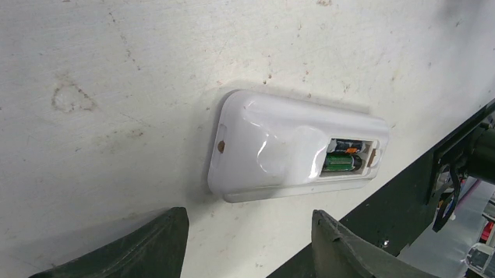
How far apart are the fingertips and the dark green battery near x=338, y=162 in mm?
around 69 mm
